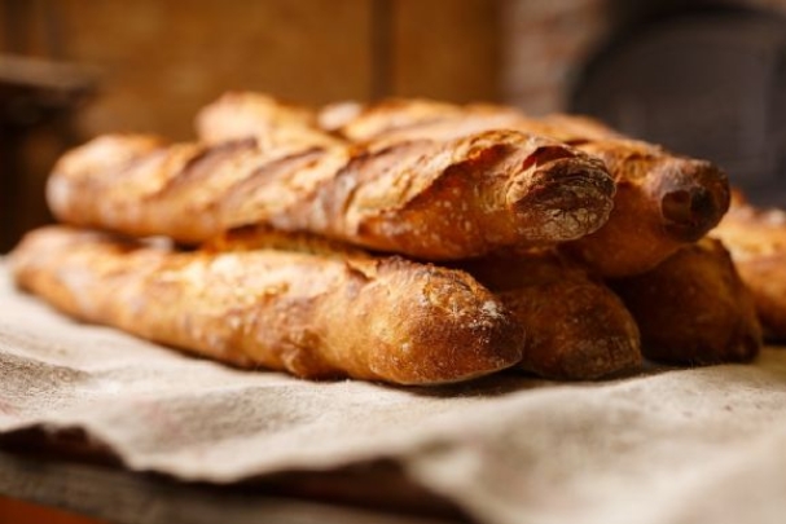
**Question:** Work out how far the baguette @ <343, 189> is from the camera's viewpoint. In centimeters, please. Number only.
**Answer:** 79.5

**Question:** What depth does the camera see the spot at <311, 318> at, in centimeters? Number only.
**Answer:** 76.6

**Question:** How far away does the stack of baguettes @ <439, 249> sit from the point where this was shot, in centimeters? Number only.
**Answer:** 74.7

**Question:** Depth to the spot at <494, 150>, please. In centimeters, please. Number only.
**Answer:** 72.6

**Question:** How much distance separates the camera from the spot at <455, 434>, in centimeters? Number only.
**Answer:** 58.0

**Question:** How far is the stack of baguettes @ <439, 249> located from the baguette @ <343, 189>, in centimeters? Number only.
**Answer:** 8.0

